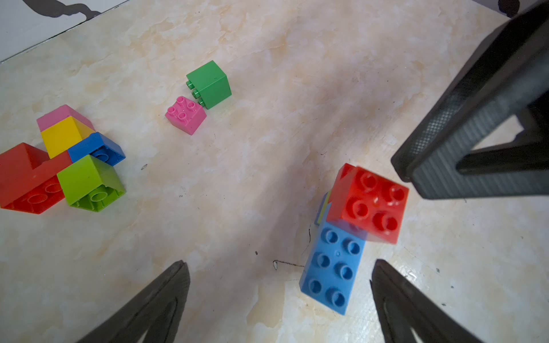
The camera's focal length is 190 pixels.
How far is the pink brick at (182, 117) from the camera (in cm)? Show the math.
True span ≈ 3.5 cm
Opposite edges: (176, 127), (194, 102)
Span in pixels = √((194 − 176)² + (127 − 102)²) = 31 px
Depth = focal length × true span ÷ span in pixels = 190 × 3.5 ÷ 31 = 21.5 cm
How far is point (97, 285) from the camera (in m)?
0.178
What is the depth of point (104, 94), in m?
0.260
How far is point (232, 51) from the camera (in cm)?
29.2
